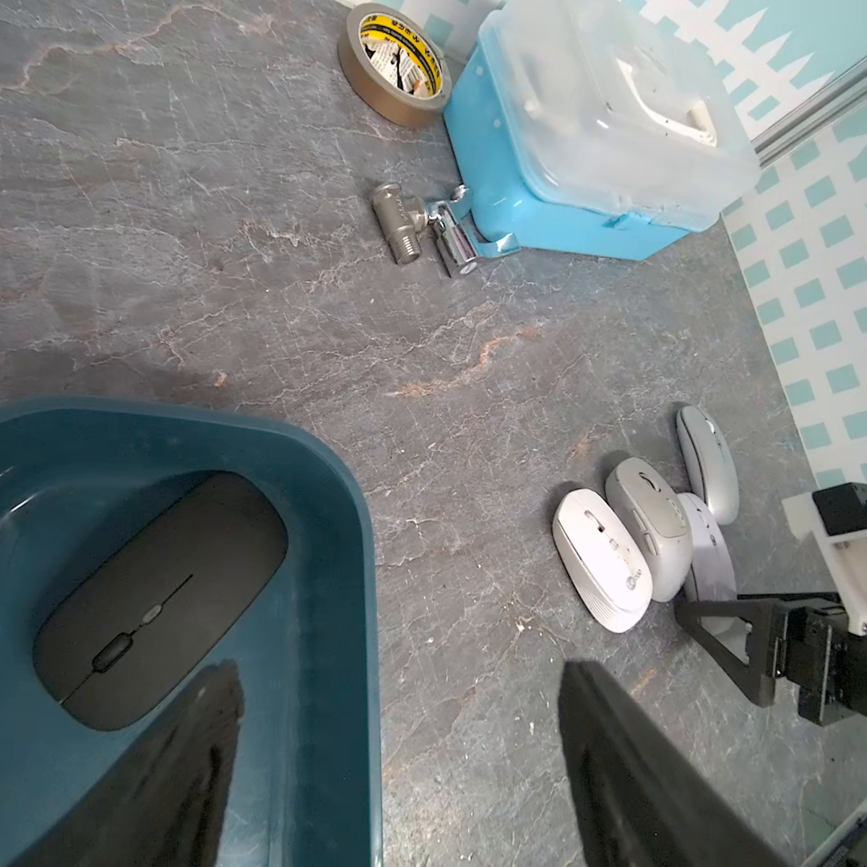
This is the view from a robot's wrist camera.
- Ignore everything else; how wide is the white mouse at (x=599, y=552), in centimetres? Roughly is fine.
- 6 centimetres
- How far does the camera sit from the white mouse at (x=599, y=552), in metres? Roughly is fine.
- 0.34 metres
